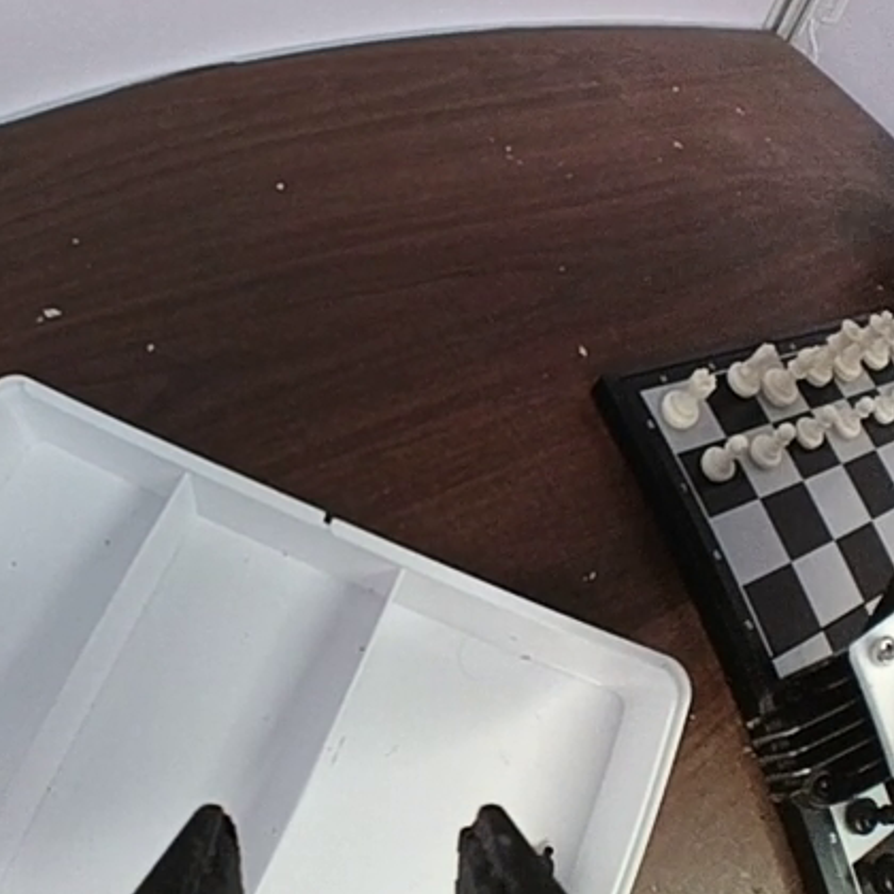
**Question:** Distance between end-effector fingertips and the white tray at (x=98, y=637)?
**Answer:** Approximately 15.0 centimetres.

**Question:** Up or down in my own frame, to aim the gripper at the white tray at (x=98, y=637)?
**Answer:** Shift down.

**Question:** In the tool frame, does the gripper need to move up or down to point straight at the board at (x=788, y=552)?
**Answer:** It's down in the gripper's frame.

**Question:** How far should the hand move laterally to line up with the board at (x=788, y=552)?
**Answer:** About 18.9 centimetres to the right.

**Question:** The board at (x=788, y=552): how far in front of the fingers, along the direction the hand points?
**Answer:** About 16.7 centimetres along the axis.

